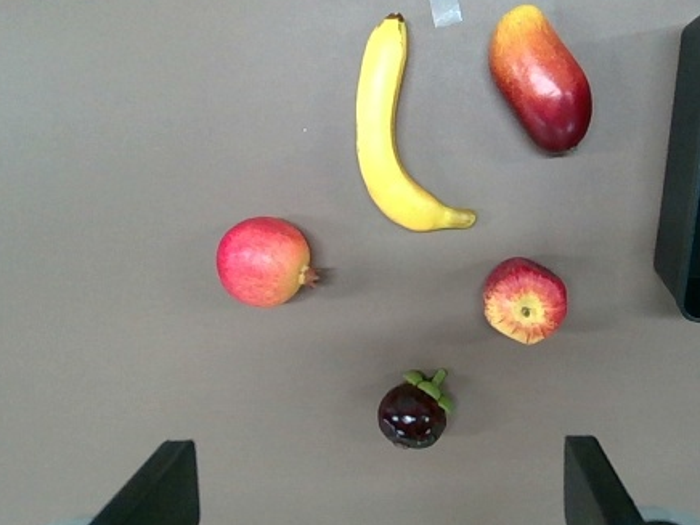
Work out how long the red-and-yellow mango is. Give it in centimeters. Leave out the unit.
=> 12
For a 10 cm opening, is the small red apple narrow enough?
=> Yes
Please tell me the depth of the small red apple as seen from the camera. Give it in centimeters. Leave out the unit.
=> 51
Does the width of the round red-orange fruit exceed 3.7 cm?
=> Yes
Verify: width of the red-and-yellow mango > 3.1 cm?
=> Yes
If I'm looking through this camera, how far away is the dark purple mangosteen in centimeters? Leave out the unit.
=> 54
